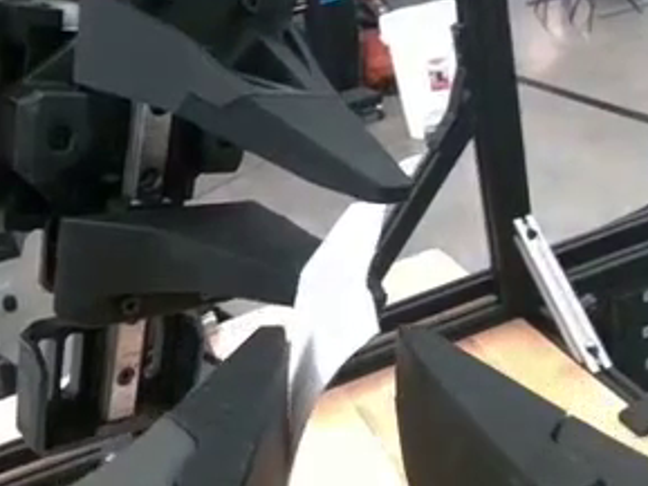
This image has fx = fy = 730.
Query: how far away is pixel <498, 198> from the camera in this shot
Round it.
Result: ~68 cm
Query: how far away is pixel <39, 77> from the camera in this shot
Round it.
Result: ~17 cm
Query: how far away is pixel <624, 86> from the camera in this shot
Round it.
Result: ~373 cm
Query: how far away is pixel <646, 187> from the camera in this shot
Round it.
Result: ~278 cm
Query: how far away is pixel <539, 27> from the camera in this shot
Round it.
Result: ~504 cm
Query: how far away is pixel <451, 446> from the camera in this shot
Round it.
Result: ~8 cm
